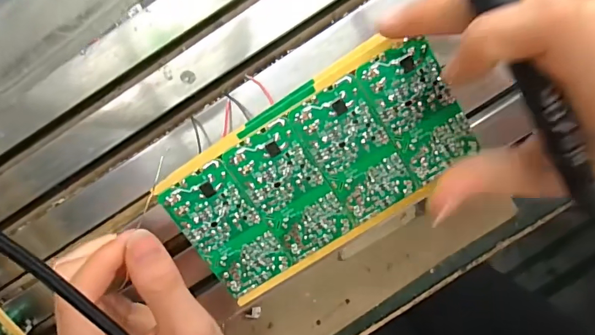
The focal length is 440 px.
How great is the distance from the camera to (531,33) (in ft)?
0.453

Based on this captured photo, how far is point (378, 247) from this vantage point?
324 mm

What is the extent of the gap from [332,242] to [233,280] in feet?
0.196

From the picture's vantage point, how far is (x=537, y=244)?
39.71 inches

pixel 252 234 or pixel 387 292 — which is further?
pixel 387 292

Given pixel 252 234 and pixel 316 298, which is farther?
pixel 316 298

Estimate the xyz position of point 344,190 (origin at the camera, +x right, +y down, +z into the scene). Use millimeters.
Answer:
(26, 13, 241)

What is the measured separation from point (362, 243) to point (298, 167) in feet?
0.381

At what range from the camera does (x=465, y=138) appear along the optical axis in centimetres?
23.9

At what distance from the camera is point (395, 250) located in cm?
32.2

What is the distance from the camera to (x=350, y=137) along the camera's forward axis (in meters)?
0.234

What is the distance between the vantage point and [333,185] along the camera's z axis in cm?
23.9

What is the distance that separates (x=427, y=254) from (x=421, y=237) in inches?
0.52

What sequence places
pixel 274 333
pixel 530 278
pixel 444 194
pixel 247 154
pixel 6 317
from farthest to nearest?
pixel 530 278 → pixel 274 333 → pixel 6 317 → pixel 247 154 → pixel 444 194

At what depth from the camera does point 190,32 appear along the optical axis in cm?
26.9

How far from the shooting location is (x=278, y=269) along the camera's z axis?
250mm

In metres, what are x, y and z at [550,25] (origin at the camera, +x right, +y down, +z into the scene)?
(0.078, -0.044, 0.135)

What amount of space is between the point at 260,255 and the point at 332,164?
66 millimetres

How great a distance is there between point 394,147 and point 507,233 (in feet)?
0.463

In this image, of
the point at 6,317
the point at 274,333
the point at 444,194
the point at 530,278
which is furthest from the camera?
the point at 530,278

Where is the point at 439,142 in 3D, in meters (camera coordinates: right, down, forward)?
(0.077, -0.014, 0.238)

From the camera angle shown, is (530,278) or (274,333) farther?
(530,278)

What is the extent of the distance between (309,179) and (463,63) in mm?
107
